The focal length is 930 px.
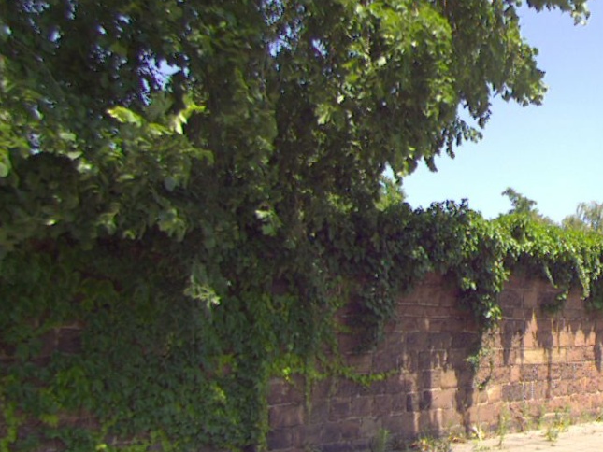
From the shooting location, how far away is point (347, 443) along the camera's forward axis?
8.72 metres

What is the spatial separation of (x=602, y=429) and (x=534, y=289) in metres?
1.88

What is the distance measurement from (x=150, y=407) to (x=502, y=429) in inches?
168

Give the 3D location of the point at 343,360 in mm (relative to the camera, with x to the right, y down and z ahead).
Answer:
(404, 1210, 8732)

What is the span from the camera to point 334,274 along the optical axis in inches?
345

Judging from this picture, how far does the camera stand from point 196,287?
7.52m

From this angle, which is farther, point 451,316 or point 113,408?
point 451,316

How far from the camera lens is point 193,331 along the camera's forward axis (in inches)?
288

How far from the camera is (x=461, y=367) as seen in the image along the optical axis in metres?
9.94

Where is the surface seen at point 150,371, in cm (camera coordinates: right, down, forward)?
(-113, 108, 732)

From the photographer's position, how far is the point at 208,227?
6.76m

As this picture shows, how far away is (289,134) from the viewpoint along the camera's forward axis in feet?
25.4

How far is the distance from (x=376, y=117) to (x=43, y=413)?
303 cm

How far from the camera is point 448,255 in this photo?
9.23 metres

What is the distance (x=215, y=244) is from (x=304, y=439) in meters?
2.38

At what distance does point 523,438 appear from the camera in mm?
9997

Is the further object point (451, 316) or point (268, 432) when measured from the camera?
point (451, 316)

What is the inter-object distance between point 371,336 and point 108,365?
2615 mm

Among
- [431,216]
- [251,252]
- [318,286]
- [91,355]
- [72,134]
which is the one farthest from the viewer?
[431,216]

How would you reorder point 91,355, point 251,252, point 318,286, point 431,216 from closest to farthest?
point 91,355 < point 251,252 < point 318,286 < point 431,216

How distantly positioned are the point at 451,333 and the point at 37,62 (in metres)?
5.62

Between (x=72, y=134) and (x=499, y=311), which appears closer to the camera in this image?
(x=72, y=134)

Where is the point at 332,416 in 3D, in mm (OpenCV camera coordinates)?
(295, 1718, 8655)
